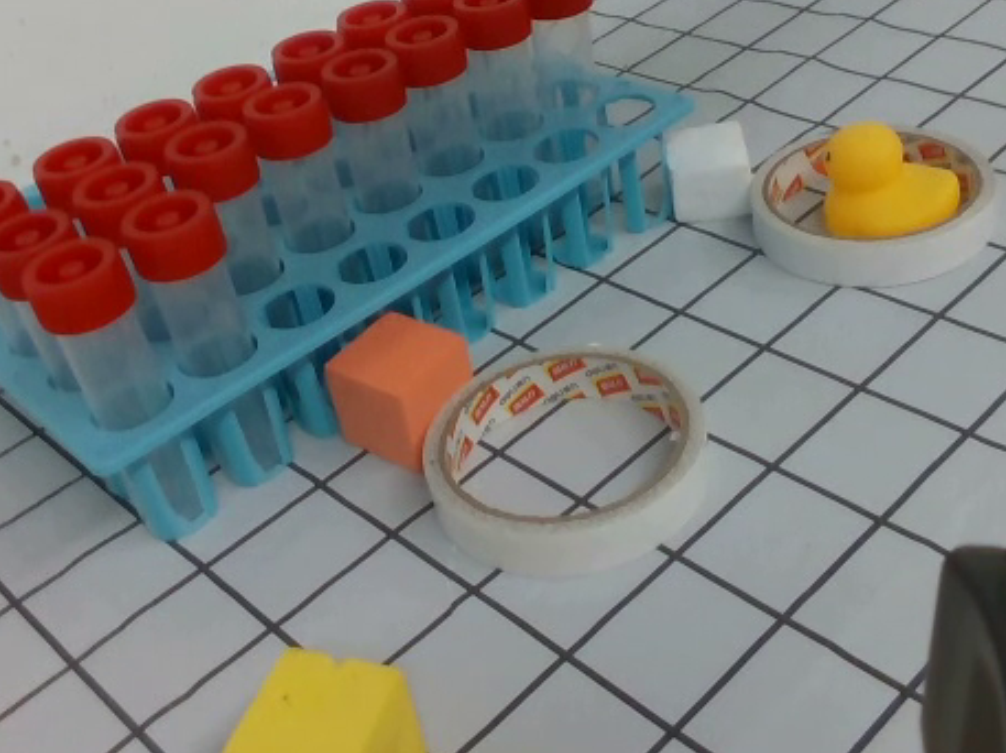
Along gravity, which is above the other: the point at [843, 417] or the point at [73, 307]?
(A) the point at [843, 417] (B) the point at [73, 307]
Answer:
B
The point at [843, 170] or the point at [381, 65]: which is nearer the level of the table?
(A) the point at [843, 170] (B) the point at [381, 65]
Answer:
A
